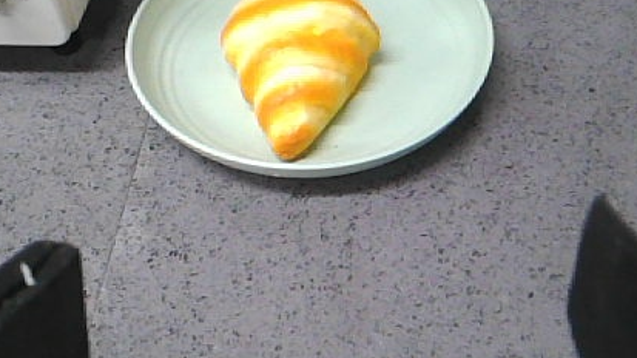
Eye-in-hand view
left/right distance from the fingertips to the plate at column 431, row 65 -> For the fingers to line up with the plate, the hand should shift 2.4 inches to the right.
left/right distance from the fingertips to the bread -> For the fingers to line up with the bread, the hand should shift 0.3 inches to the left.
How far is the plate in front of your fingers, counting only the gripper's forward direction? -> The approach depth from the fingertips to the plate is about 11.6 inches.
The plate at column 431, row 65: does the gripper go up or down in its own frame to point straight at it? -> In the tool frame, the vertical direction toward the plate at column 431, row 65 is down.
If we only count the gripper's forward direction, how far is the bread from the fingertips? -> To be level with the bread, the gripper must still advance 10.4 inches.
